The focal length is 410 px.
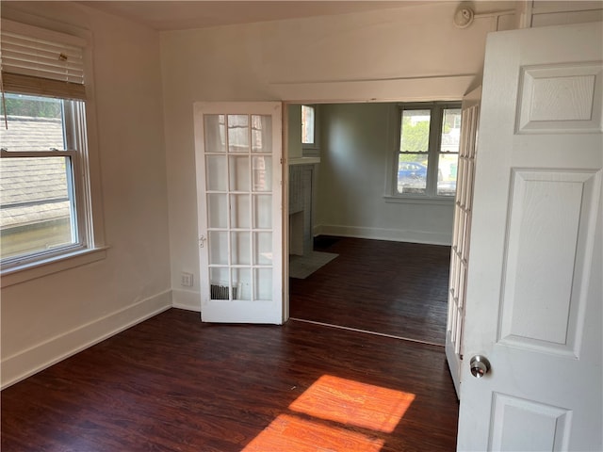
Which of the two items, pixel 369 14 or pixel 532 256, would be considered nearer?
pixel 532 256

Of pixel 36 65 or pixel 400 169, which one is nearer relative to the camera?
pixel 36 65

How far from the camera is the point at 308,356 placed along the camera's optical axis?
324 cm

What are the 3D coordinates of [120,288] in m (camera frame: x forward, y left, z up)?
(3.62, 1.59, -0.55)

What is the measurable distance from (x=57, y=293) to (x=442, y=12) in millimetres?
3455

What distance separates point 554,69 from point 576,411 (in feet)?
3.37

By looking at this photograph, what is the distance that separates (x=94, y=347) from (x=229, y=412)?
4.80 feet

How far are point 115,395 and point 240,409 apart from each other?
2.80 feet

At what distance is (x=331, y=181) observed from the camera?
768 cm

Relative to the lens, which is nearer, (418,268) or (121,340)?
(121,340)

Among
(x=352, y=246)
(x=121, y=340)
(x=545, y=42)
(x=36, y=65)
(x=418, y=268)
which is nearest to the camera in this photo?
(x=545, y=42)

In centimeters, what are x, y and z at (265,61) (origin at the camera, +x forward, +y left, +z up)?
(352, 31, 140)

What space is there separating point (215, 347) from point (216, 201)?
130cm

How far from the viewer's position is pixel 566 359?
4.13ft

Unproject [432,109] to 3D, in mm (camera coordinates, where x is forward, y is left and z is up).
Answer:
(6785, -2162, 1914)

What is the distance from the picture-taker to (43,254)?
298 cm

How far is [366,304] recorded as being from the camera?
14.3 feet

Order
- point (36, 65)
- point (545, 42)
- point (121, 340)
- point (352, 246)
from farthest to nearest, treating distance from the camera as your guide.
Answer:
point (352, 246) → point (121, 340) → point (36, 65) → point (545, 42)

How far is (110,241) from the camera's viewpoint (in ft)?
11.4

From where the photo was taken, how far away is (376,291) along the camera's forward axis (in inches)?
187

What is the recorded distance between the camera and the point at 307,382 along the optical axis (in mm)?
2875

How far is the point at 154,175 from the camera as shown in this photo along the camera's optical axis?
152 inches

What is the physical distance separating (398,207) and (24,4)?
19.2 feet
